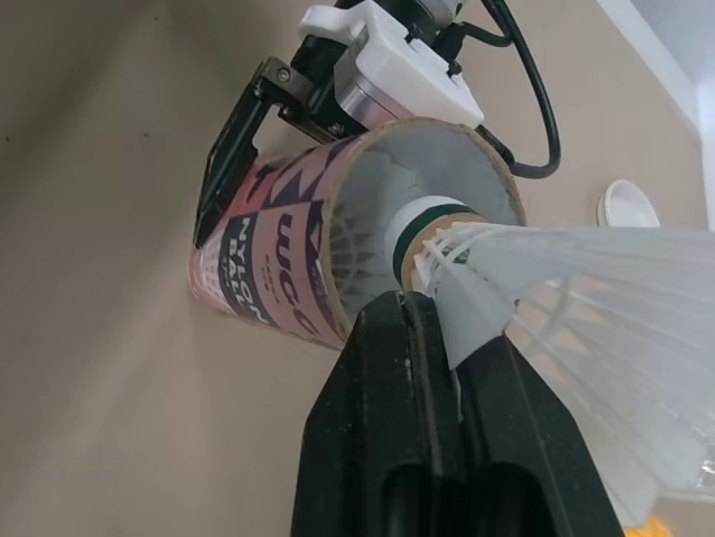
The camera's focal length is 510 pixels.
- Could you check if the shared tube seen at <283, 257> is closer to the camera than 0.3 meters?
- yes
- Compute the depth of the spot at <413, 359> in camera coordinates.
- 0.068 meters
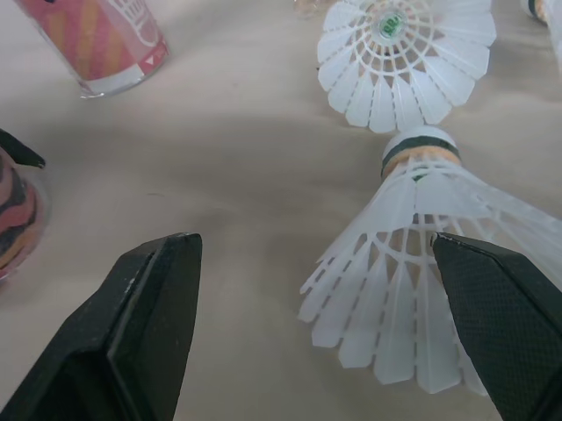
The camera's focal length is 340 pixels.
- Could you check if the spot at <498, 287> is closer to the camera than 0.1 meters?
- yes
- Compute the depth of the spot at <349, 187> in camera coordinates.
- 0.136 meters
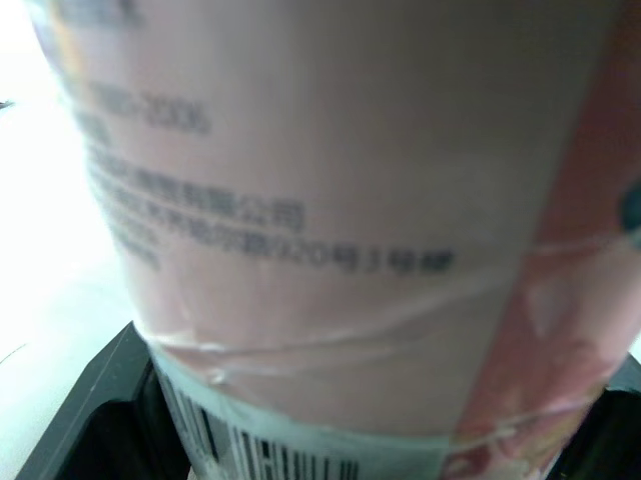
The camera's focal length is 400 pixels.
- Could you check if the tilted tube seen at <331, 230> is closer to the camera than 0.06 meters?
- yes
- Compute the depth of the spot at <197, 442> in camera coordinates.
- 0.064 meters
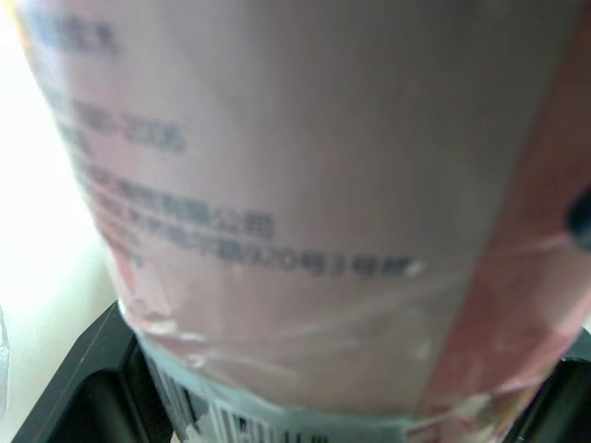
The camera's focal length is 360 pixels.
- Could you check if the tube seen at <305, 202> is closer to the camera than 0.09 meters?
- yes
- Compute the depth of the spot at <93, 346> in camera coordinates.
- 0.063 meters
